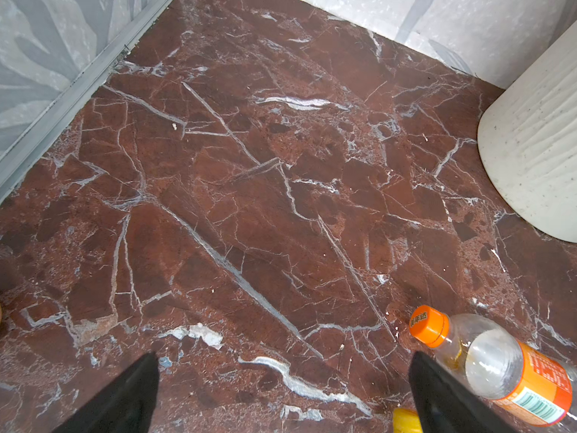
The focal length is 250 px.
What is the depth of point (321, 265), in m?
0.264
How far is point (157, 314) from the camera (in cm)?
22.6
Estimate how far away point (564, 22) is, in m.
0.347
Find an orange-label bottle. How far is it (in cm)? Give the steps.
Position in the image: (538, 401)
Edge pixels: (521, 419), (551, 359)
Size in the image = √((551 − 521)² + (419 − 359)²) = 67 px
True size ≈ 5.2 cm
Depth = focal length × true size ÷ size in the image = 250 × 5.2 ÷ 67 = 19.4 cm
